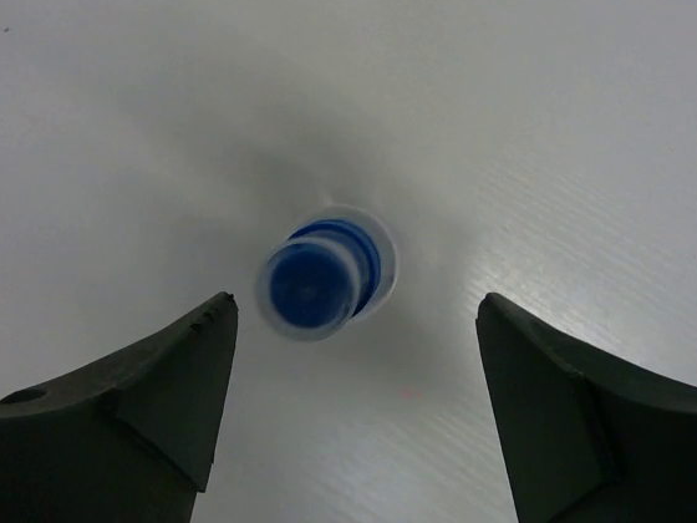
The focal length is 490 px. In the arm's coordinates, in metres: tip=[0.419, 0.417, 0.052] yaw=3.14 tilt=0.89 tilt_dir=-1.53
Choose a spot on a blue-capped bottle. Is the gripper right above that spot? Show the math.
Blue-capped bottle: at (334, 273)
Going straight down, the gripper lands at: (356, 304)
Offset right in the image ≈ -0.001 m
Offset up in the image ≈ 0.012 m
Image right, in the arm's axes = (cos(yaw), sin(yaw)) = (cos(3.14), sin(3.14)) = (-1.000, 0.002)
Image up, in the arm's axes = (-sin(yaw), cos(yaw)) = (-0.002, -1.000)
Move = offset right × image right + offset up × image up = -0.001 × (-1.000, 0.002) + 0.012 × (-0.002, -1.000) = (0.001, -0.012) m
Goal = tip + move = (0.419, 0.417) + (0.001, -0.012) = (0.420, 0.405) m
Distance to move = √(0.001² + (-0.012)²) = 0.012 m
Lined up (within 0.02 m)? 0.012 < 0.02, so yes
